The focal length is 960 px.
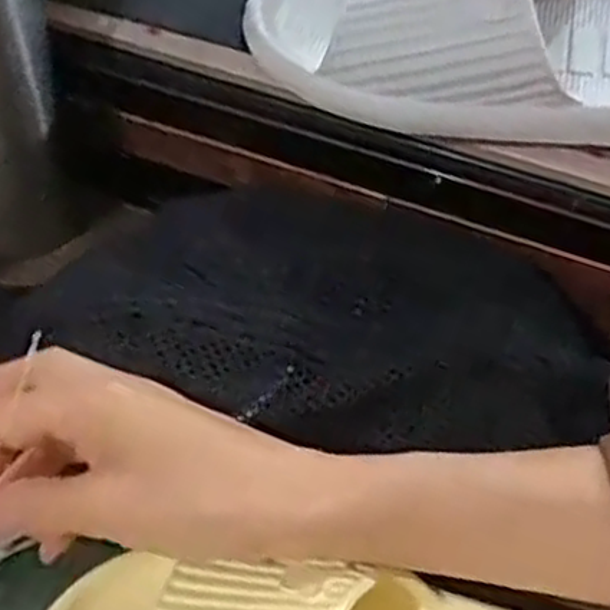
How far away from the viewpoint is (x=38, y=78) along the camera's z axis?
48.9 centimetres

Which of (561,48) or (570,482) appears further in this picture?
(561,48)

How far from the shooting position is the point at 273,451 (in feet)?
1.15

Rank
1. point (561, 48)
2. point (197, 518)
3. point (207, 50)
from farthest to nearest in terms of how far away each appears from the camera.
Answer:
1. point (207, 50)
2. point (561, 48)
3. point (197, 518)

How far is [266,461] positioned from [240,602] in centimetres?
5.1

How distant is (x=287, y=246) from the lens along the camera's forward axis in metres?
0.51

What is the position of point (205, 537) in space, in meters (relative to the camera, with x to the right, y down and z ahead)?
(-0.032, 0.078, 0.337)

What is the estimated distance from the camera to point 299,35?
43.4 centimetres

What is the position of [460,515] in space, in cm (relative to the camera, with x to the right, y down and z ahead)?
(5.6, 7.5, 34.5)

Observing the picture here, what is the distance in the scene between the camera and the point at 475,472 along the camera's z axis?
35.1 cm

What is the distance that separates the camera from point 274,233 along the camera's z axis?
512mm

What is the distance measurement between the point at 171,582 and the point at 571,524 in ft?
0.49

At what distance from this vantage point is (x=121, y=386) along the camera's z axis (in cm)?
36.3

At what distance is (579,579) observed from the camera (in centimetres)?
35.2

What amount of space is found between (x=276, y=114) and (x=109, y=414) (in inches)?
7.11

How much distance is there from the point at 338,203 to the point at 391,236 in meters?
0.03

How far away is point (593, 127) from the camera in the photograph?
0.40 m

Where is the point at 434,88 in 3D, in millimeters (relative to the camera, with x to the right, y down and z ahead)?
(55, -92, 400)

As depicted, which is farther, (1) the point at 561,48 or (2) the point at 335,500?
(1) the point at 561,48

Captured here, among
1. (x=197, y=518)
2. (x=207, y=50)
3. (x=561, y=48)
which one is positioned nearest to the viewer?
(x=197, y=518)

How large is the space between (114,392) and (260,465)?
6.1 cm

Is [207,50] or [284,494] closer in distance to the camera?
[284,494]
